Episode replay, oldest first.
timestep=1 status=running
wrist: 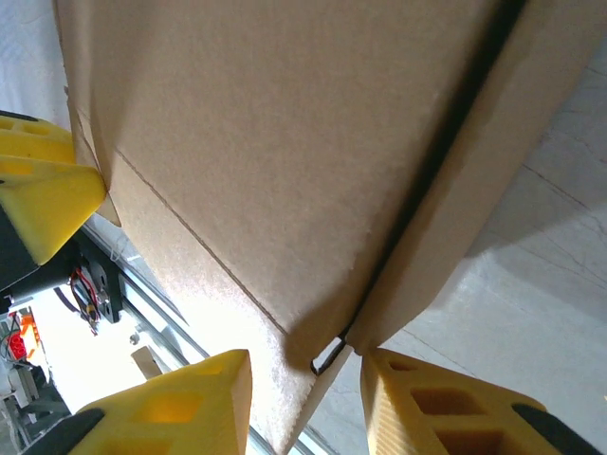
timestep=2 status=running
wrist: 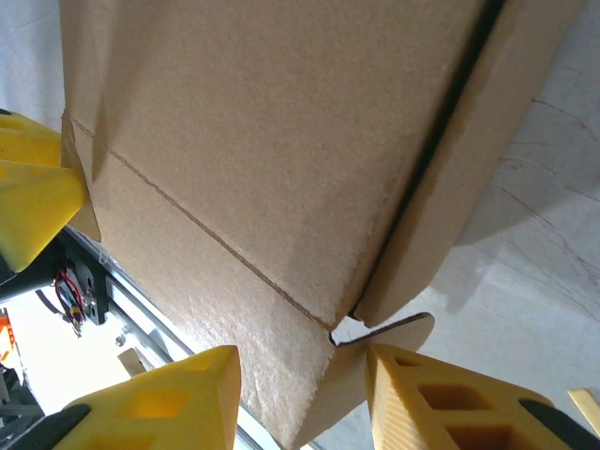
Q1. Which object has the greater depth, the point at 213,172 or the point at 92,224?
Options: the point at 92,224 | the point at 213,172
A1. the point at 92,224

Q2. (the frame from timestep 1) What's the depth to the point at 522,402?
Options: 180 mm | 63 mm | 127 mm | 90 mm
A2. 63 mm

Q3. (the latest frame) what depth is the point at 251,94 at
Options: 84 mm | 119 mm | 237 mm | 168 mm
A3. 84 mm

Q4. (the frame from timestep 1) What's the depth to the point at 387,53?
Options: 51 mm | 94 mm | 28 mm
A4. 51 mm

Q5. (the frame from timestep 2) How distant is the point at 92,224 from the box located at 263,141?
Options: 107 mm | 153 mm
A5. 107 mm

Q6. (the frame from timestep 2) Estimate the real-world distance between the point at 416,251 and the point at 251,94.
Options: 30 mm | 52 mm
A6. 52 mm

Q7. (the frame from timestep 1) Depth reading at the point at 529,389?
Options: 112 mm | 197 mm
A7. 112 mm

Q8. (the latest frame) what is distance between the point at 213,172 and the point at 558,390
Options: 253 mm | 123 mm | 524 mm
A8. 123 mm

